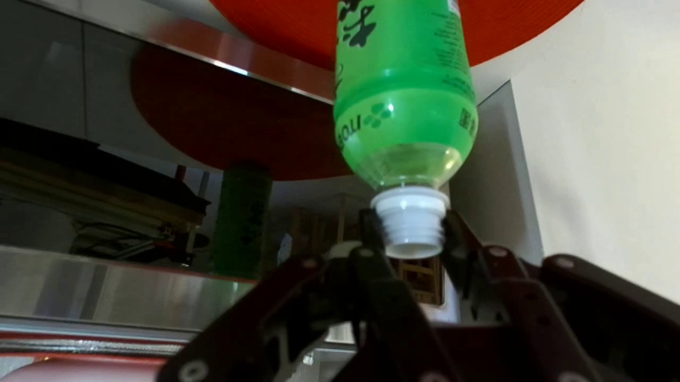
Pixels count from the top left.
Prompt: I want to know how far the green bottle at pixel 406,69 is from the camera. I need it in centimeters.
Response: 15.5

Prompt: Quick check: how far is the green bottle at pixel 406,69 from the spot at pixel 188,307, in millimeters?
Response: 226

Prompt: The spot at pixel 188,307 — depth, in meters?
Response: 0.279

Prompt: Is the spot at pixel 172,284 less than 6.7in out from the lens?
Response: no

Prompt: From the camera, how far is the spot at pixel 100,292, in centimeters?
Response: 25.9

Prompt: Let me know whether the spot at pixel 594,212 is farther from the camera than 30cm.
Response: yes

